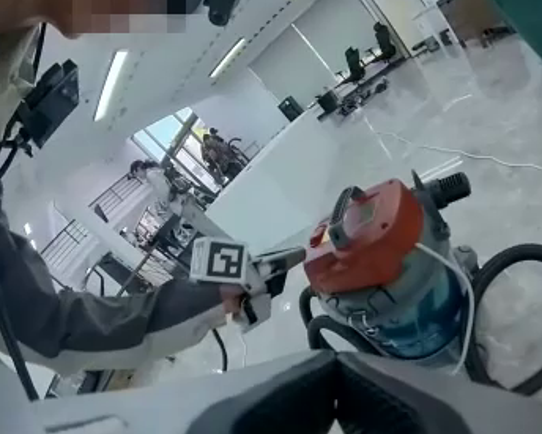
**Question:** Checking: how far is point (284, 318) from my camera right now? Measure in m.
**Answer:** Around 1.157 m.

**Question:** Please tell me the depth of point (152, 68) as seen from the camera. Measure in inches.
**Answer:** It's roughly 146.1 in from the lens.

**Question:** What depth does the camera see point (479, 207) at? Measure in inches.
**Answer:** Close to 25.0 in.

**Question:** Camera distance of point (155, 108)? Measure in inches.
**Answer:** Looks like 194.2 in.

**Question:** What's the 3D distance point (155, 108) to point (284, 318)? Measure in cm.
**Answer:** Around 537.7 cm.

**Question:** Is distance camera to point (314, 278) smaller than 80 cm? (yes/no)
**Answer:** yes

